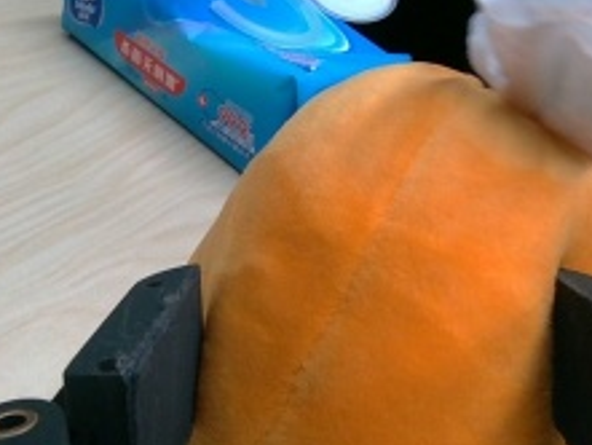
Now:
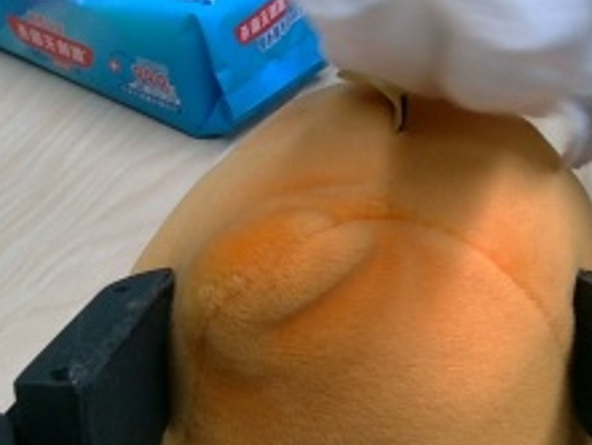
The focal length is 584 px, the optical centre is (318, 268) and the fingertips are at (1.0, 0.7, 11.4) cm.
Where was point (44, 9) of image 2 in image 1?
[153, 34]
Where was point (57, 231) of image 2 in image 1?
[109, 239]
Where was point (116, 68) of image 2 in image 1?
[203, 104]
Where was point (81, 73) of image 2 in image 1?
[167, 99]
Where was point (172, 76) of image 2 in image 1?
[255, 125]
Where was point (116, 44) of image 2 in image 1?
[210, 82]
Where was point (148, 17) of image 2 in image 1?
[249, 68]
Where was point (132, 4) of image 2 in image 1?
[237, 52]
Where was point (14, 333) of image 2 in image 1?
[44, 327]
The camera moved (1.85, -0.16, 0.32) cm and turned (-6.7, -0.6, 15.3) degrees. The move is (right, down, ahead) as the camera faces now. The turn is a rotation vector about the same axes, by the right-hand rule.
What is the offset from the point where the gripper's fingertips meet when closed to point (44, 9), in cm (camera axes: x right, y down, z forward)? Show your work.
Same point in image 1: (153, 34)
Lens distortion: small
Corrected for the turn = (153, 34) rotated by (6.7, 0.6, -15.3) degrees = (83, 7)
Disparity in x = 83 − 44 = 39 px
Pixels from centre = 83 − 318 = -235 px
Depth = (focal length × move right − pixels from centre × move ahead) / disparity = (584 × 1.85 − (-235) × 0.32) / 39 = (1080.4 − (-75.2)) / 39 = 1155.6 / 39 = 29.6 cm
Right of the camera ≈ -14.1 cm
Down from the camera ≈ -13.3 cm
Offset = (right, down, depth) − fingertips = (-14.1, -13.3, 29.6) − (1.0, 0.7, 11.4) = (-15.1, -14.0, 18.2) cm
Between the fingers? no
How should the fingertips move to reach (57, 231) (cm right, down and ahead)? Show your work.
Same point in image 1: (109, 239)
Lens distortion: small
Corrected for the turn = (109, 239) rotated by (6.7, 0.6, -15.3) degrees = (105, 227)
Disparity in x = 105 − 57 = 48 px
Pixels from centre = 105 − 318 = -213 px
Depth = (focal length × move right − pixels from centre × move ahead) / disparity = (584 × 1.85 − (-213) × 0.32) / 48 = (1080.4 − (-68.16)) / 48 = 1148.56 / 48 = 23.9 cm
Right of the camera = (x − centre x) × depth / focal length = (57 − 318) × 23.9 / 584 = -10.7 cm
Down from the camera = (y − centre y) × depth / focal length = (231 − 268) × 23.9 / 584 = -1.5 cm
Offset = (right, down, depth) − fingertips = (-10.7, -1.5, 23.9) − (1.0, 0.7, 11.4) = (-11.7, -2.2, 12.5) cm
Between the fingers? no
